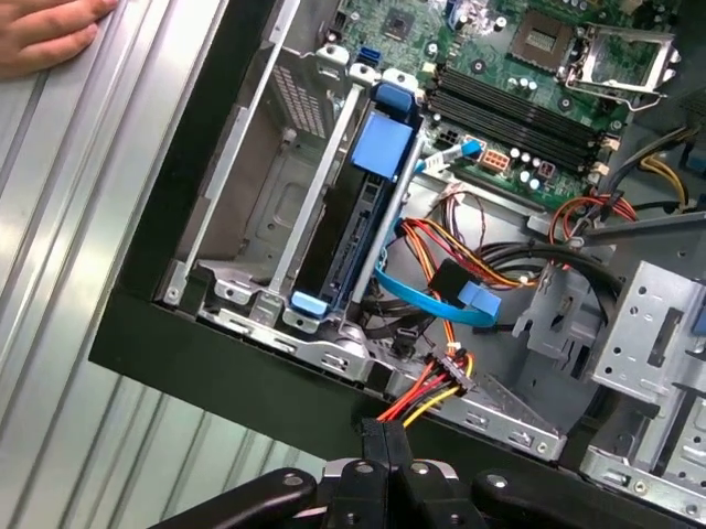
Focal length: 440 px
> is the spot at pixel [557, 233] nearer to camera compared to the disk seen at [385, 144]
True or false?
false
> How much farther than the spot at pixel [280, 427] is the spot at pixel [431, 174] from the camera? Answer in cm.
16.2
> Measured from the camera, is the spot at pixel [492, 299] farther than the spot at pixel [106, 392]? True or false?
false
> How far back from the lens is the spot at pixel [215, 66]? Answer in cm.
19.0
